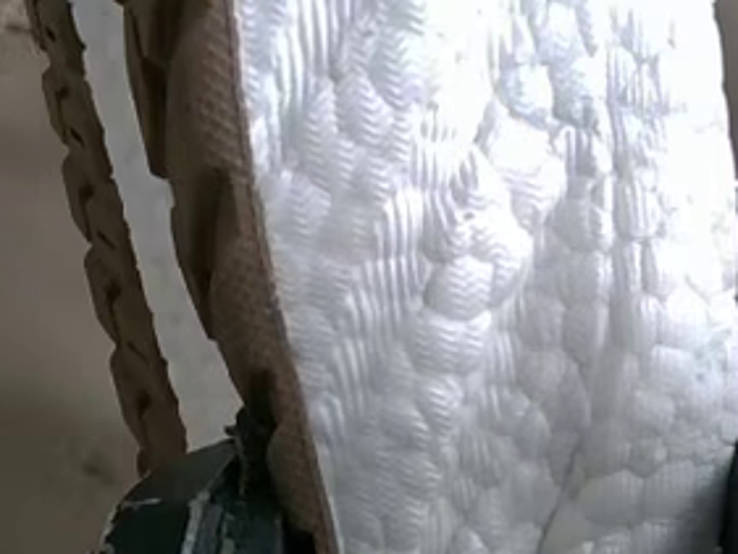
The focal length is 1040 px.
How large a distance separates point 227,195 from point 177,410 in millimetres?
64

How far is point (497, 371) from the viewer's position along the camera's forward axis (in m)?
0.076

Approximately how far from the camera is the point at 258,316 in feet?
0.233

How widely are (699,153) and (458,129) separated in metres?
0.021

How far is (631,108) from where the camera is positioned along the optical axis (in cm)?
7.8

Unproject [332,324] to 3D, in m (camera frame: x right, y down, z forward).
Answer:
(-0.002, 0.003, 0.072)

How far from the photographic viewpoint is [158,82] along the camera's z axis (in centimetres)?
7.3

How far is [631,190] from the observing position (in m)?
0.077

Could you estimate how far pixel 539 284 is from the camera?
76mm

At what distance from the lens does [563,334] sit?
0.077 metres

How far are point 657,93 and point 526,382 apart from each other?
2.4 centimetres

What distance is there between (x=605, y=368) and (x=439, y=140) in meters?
0.021

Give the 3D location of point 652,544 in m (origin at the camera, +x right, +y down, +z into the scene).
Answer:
(0.022, 0.021, 0.078)

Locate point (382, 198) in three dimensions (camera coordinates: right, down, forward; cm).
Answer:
(0.1, -0.5, 7.2)

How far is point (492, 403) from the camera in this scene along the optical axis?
2.99 inches

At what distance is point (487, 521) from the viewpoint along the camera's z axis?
0.077 m

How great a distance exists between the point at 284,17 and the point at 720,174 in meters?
0.036
